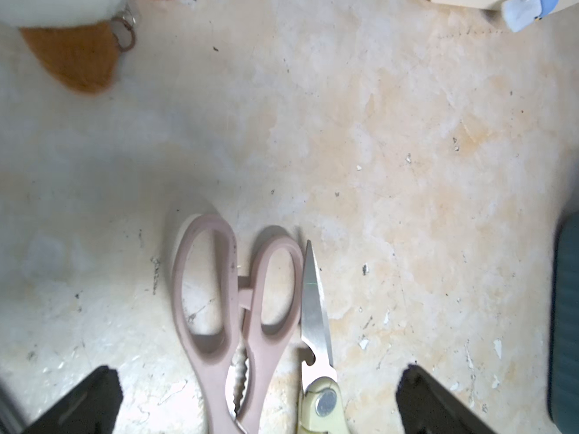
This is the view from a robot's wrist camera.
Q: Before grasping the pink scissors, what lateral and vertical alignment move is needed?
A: left by 1.7 cm / down by 7.1 cm
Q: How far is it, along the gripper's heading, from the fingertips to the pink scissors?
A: 2.3 cm
